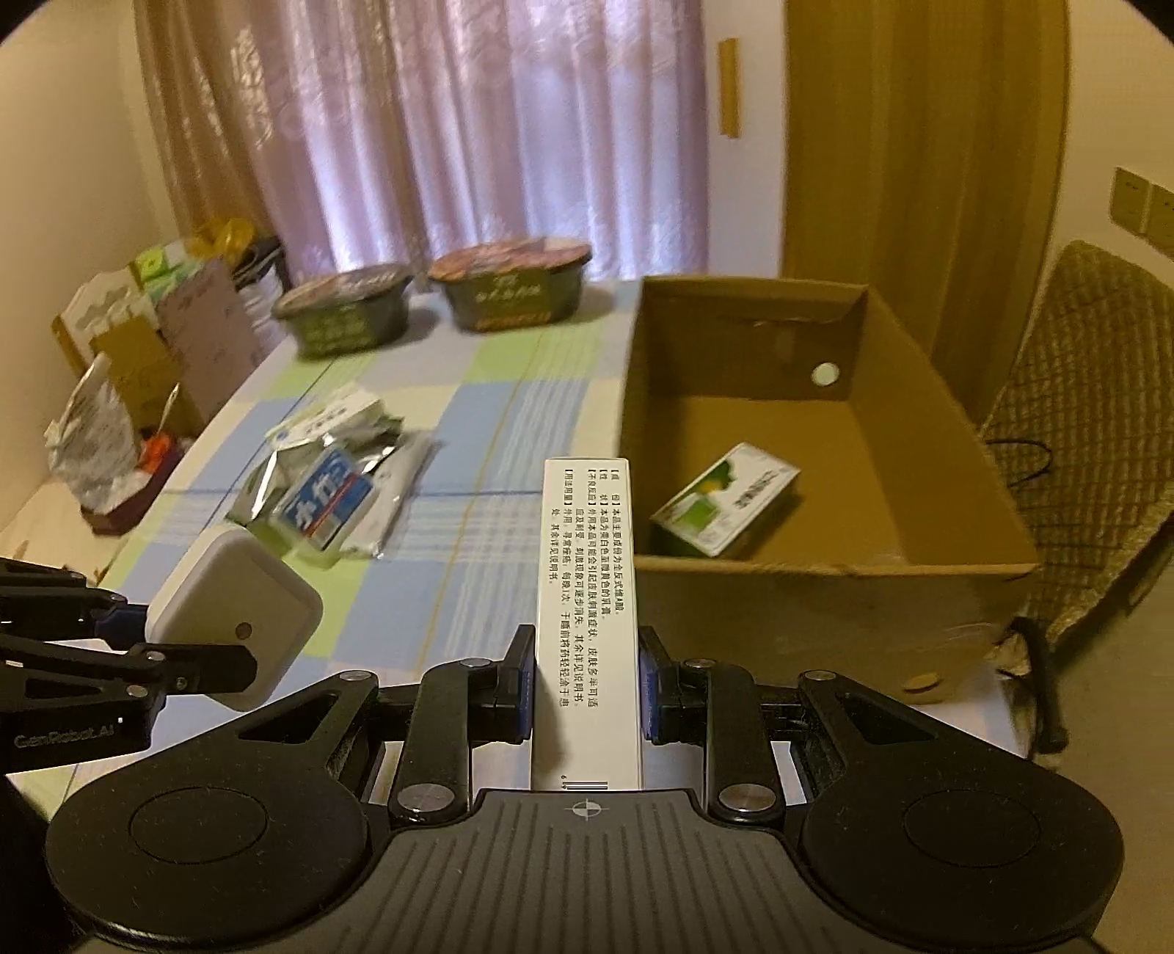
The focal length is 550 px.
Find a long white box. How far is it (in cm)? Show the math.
Position in the image: (588, 671)
Opposite edges: (538, 624), (636, 624)
Size in the image = 636 - 538 = 98 px
Actual size ≈ 2.3 cm
Depth = focal length × actual size / size in the image = 550 × 2.3 / 98 = 12.9 cm
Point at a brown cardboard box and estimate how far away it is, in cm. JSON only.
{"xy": [923, 607], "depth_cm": 21.6}
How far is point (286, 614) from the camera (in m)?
0.195
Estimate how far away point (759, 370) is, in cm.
50.6
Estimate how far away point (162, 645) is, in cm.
14.5
